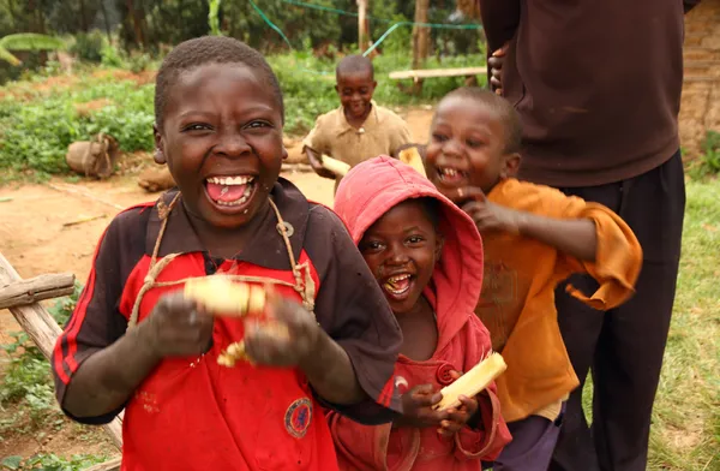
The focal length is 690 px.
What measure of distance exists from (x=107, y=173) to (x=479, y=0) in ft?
24.4

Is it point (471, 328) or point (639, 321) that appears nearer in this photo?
point (471, 328)

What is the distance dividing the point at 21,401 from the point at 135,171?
6.05m

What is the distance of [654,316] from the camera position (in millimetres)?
2256

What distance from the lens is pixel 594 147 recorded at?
2.10m

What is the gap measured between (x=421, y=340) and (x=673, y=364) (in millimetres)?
2162

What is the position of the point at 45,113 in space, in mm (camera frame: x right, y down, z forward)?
(-4555, -1761, 10000)

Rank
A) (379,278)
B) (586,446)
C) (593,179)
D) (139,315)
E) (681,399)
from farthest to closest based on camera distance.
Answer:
(681,399) > (586,446) > (593,179) > (379,278) > (139,315)

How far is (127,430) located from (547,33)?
1586 millimetres

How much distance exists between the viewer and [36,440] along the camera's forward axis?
314 centimetres

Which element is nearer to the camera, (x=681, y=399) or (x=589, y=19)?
(x=589, y=19)

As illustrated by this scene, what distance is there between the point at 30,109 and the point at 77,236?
4588 mm

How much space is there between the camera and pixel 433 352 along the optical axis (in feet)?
5.93

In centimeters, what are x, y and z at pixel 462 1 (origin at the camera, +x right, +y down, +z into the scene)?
(172, -392, 1160)

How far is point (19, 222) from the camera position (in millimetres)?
6863

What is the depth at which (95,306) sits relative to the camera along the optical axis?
1.21 meters

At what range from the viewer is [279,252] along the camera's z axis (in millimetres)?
1254

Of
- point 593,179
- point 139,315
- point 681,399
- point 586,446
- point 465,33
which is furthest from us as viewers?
point 465,33

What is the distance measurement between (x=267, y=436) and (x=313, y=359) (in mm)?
201

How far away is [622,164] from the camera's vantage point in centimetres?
210

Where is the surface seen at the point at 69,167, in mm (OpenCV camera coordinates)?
(-3744, -872, 8898)

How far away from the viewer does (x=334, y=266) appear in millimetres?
1296

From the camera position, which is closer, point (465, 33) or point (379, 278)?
point (379, 278)
